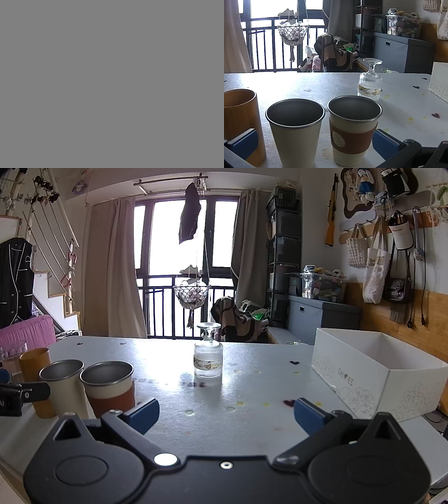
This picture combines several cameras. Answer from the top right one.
The real-world distance between the plain white cup near column 295, row 129 and the brown sleeve near column 355, row 143 is approximately 9 cm.
The z-distance from the camera to the wooden tumbler near column 238, row 118 is 22 cm.
From one end to the other, the plain white cup near column 295, row 129 is roughly 11 cm.
